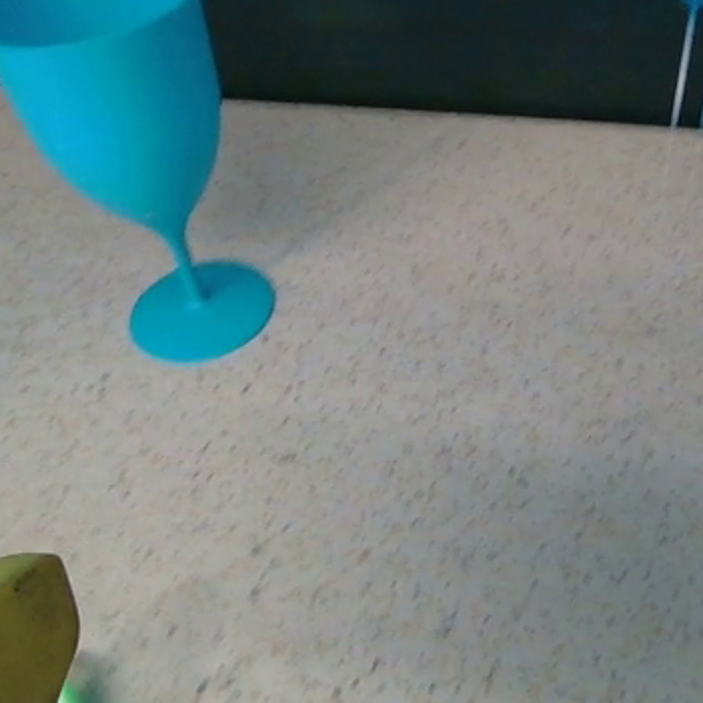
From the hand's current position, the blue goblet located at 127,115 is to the left.
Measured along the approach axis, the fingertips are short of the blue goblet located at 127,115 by 9 inches.
